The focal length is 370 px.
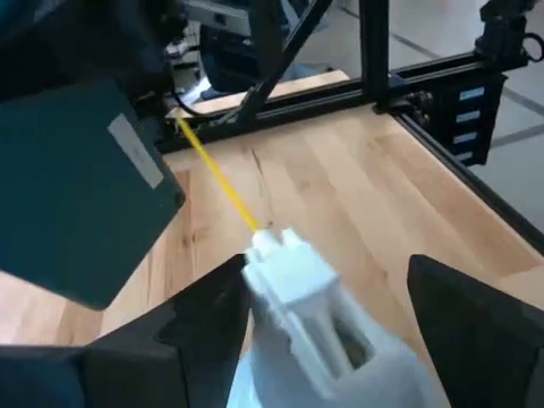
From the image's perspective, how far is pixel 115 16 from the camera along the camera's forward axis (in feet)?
0.54

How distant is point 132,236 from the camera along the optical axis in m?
0.26

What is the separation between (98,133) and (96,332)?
0.23m

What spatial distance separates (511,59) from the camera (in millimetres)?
630

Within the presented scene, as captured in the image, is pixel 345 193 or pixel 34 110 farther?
pixel 345 193

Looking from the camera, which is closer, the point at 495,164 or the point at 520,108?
the point at 495,164

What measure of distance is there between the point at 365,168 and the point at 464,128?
33.1 cm

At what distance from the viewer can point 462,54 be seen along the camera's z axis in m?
0.67

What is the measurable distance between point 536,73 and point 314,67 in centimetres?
156.9

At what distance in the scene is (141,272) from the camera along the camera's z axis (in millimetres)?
405

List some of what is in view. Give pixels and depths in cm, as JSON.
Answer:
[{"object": "yellow straw", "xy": [219, 175], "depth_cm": 50.9}]

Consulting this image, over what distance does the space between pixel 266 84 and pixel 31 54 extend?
44.9 centimetres

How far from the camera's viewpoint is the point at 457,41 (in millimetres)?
2923

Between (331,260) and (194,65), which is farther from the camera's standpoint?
(194,65)

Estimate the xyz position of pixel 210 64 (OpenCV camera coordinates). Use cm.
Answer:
(-41.1, -94.3, 250.5)

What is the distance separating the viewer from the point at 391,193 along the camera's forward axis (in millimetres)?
431

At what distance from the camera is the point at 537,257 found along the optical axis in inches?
12.68

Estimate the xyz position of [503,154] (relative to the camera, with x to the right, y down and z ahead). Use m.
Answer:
(1.188, -0.253, 1.798)
